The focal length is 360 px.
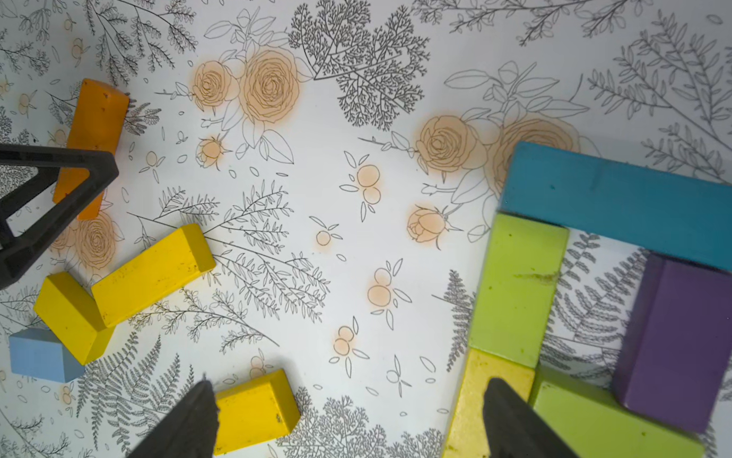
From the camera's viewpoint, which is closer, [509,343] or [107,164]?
[509,343]

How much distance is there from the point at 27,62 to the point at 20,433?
0.937 ft

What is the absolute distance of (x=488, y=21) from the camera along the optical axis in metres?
0.167

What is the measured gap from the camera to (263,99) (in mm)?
202

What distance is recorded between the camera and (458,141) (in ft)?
0.582

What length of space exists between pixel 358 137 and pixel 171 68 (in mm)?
135

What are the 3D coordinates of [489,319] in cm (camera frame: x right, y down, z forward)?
(5.5, 3.7, 17.1)

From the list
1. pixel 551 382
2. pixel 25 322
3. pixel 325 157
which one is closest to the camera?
pixel 551 382

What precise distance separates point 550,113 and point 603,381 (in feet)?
0.382

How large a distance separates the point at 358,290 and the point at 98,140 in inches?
7.72

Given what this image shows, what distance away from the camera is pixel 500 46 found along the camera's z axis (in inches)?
6.57

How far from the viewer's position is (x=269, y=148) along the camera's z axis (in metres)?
0.205

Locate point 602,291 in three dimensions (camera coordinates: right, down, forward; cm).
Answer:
(10.6, 2.5, 17.0)

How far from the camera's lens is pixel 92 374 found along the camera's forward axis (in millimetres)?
267

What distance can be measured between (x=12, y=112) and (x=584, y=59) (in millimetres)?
393

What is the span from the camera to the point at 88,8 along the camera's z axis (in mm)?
229

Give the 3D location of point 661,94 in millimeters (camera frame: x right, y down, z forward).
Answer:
(124, -54, 154)

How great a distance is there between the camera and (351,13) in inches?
7.19

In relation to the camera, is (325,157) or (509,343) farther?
(325,157)

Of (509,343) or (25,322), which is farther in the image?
(25,322)

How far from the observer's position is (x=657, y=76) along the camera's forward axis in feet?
0.504

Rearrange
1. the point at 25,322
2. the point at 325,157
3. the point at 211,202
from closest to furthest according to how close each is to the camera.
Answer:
the point at 325,157 → the point at 211,202 → the point at 25,322

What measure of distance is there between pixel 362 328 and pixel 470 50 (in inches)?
5.75
